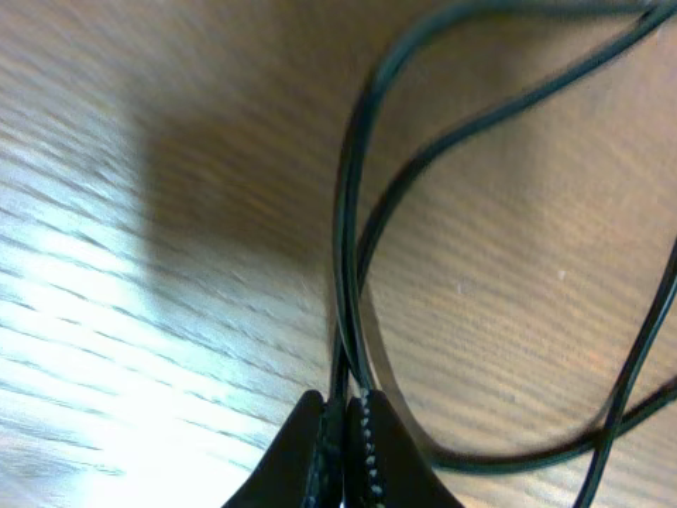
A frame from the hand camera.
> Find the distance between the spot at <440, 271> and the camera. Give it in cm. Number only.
13.3
